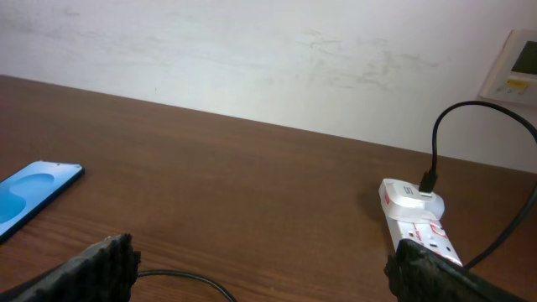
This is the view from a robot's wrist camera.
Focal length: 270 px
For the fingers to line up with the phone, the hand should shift 296 millimetres to the left.
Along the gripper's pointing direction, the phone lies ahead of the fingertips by 219 millimetres.
